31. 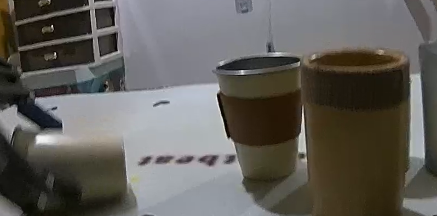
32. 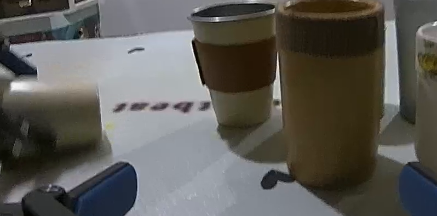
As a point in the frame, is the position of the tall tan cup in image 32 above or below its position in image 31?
above
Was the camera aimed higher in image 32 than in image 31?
no
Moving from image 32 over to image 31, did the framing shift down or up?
up
